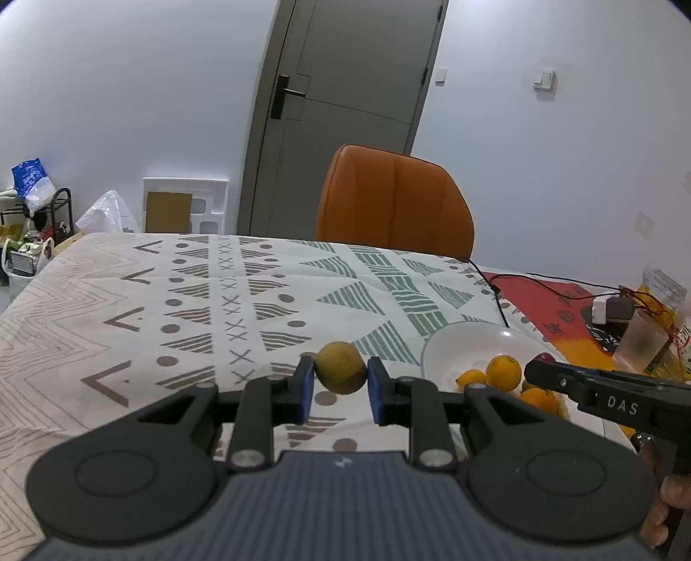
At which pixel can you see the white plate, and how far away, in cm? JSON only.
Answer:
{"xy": [458, 345], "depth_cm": 30.2}

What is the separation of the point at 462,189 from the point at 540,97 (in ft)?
1.82

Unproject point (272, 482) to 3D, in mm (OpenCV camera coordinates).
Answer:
(-13, 37, 52)

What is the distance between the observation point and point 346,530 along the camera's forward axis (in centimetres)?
4.1

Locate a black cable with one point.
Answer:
(492, 286)

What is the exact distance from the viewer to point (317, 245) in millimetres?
503

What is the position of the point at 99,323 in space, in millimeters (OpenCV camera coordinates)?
(-231, 33, 240)

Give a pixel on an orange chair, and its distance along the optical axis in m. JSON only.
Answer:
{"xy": [395, 203], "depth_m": 0.816}

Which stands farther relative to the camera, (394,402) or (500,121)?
(500,121)

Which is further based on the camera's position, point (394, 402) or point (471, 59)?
point (471, 59)

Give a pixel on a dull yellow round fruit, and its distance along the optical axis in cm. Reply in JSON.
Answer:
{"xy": [340, 367], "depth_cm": 13.5}

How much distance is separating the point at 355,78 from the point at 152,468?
1.74 meters

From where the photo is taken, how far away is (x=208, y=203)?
4.874ft

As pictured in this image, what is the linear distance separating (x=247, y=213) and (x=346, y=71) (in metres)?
0.91

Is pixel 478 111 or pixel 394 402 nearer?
pixel 394 402

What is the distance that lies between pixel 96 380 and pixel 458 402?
0.25m

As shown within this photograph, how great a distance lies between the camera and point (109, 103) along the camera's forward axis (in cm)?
105.7

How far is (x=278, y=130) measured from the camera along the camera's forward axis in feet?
4.70

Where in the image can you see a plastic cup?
[639,348]

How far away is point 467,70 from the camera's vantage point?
1.17 m

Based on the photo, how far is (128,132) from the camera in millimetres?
1179

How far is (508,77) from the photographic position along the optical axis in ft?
3.13
